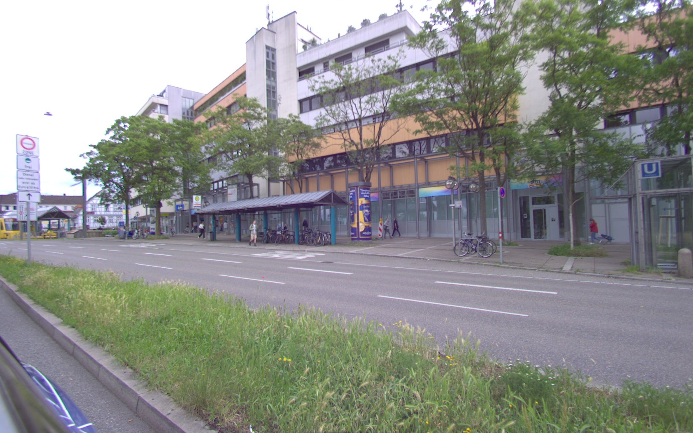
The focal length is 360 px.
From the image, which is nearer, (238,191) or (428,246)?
(428,246)

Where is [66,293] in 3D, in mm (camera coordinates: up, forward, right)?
(-1361, 6485, -4947)

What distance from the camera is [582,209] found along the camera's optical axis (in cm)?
2437

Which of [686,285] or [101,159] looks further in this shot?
[101,159]

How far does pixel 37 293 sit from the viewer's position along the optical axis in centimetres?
662

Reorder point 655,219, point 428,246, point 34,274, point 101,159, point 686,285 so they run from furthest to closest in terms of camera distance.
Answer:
1. point 101,159
2. point 428,246
3. point 655,219
4. point 686,285
5. point 34,274

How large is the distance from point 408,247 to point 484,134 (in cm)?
777

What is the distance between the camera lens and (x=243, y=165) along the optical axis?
33455 mm

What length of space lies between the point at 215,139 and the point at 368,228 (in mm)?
21297

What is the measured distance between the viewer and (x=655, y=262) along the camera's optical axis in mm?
11637

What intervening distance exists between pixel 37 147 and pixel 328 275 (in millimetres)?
9900

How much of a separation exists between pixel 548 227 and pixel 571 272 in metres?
15.3

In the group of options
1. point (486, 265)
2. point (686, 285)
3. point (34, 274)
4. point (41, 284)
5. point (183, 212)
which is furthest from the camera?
point (183, 212)

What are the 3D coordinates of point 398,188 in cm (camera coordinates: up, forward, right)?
(232, 3219, 513)

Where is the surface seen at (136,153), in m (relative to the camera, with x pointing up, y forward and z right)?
(5.70, 34.09, -19.36)

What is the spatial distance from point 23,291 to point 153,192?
95.5ft

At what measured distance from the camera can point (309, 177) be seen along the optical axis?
124 feet

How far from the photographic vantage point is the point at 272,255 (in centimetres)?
2038

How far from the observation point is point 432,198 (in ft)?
100

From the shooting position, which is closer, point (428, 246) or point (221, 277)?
point (221, 277)

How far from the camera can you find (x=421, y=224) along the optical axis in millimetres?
30988

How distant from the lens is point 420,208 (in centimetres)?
3099

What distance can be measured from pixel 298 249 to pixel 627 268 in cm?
1638
